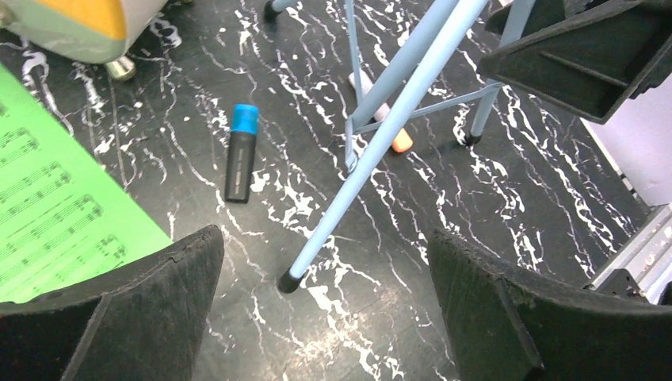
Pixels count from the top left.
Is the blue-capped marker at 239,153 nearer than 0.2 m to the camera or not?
No.
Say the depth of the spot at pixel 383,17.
0.491 m.
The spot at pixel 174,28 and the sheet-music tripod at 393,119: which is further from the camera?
The spot at pixel 174,28.
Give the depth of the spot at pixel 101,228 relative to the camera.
0.309 m.
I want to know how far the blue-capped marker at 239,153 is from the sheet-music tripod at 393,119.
0.189 m.
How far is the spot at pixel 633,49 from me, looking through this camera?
0.181 m.
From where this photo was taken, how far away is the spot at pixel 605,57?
0.187 m.
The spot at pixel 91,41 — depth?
0.278 m.
